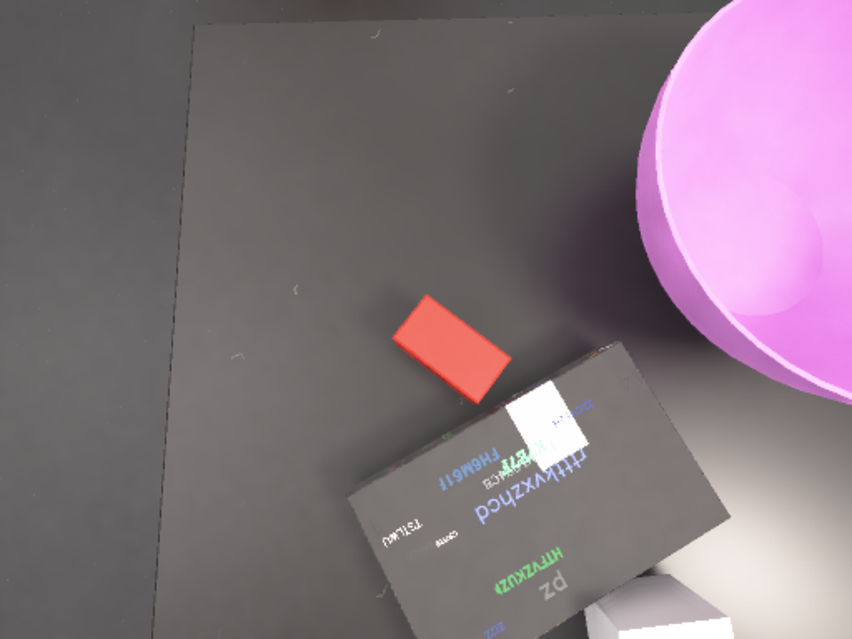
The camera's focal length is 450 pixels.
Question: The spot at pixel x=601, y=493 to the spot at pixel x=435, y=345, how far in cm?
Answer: 12

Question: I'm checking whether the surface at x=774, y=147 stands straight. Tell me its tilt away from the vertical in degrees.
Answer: 47

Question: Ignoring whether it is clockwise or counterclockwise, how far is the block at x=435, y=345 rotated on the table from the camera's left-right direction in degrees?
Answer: 38

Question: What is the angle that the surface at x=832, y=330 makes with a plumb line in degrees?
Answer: 43

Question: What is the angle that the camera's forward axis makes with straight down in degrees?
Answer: 10

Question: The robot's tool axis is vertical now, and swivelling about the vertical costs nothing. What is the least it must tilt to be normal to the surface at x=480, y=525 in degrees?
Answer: 0

